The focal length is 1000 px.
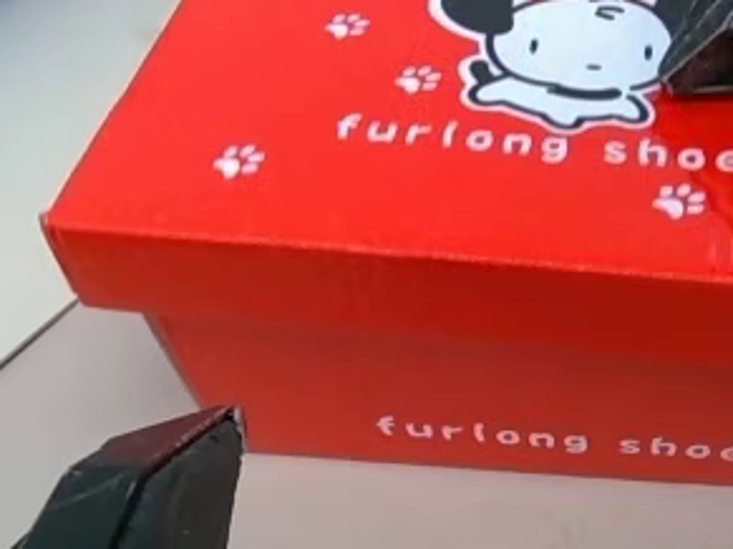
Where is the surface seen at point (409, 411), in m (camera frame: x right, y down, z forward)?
(0.011, 0.034, 0.240)

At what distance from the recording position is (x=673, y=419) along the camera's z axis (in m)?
0.219

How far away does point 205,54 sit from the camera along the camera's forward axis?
0.828 feet

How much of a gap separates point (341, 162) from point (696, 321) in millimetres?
82

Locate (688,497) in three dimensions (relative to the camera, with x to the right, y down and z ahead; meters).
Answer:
(0.080, 0.055, 0.234)

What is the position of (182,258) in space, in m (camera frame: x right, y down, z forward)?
(-0.038, -0.003, 0.213)

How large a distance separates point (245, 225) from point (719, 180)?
0.097 meters

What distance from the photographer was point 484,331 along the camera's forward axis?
208 mm

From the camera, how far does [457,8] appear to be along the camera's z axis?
253mm

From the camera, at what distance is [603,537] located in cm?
23.2

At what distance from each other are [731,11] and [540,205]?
5.7 centimetres

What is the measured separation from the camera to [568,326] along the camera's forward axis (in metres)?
0.202

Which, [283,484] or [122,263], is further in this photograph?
[283,484]

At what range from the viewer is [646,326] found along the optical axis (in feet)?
0.645

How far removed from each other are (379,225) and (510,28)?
72mm

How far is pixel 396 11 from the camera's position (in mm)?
255

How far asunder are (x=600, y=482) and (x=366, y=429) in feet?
0.199

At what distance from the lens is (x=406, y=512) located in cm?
24.9
